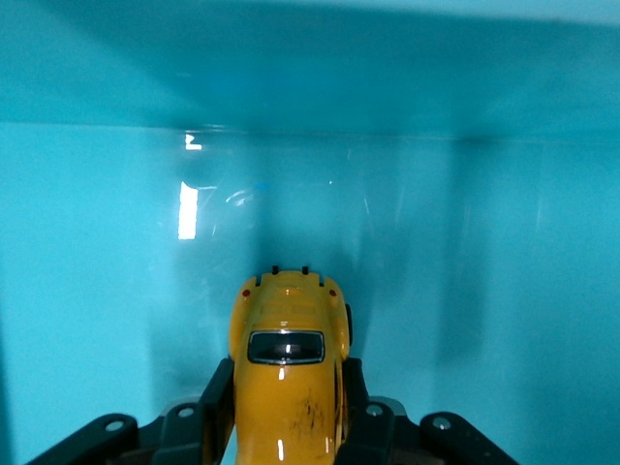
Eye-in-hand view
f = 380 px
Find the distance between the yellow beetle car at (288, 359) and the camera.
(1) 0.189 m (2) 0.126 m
2

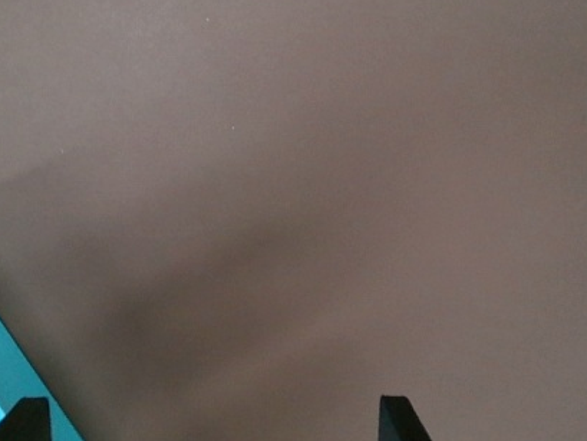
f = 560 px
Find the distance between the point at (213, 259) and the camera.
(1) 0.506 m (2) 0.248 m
1

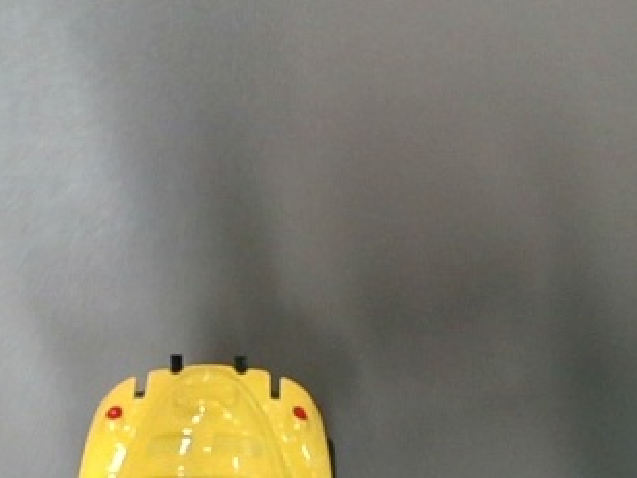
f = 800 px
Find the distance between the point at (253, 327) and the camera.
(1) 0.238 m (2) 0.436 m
1

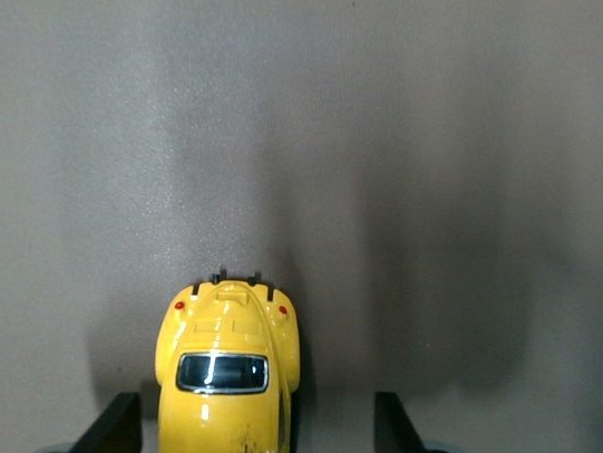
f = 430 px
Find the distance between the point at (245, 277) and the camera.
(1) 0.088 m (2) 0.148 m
2

